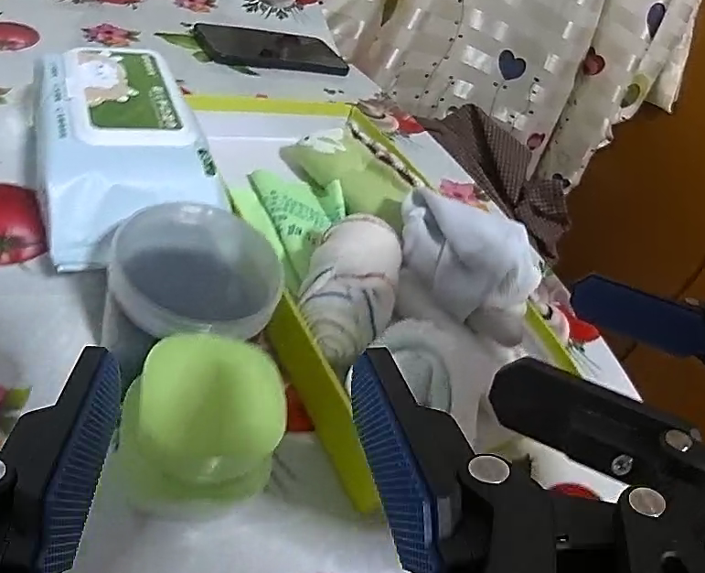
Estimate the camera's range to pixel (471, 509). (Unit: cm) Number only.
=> 8.0
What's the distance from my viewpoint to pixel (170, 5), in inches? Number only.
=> 20.7
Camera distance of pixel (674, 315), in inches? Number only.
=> 8.2
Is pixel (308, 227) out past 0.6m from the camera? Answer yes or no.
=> No.
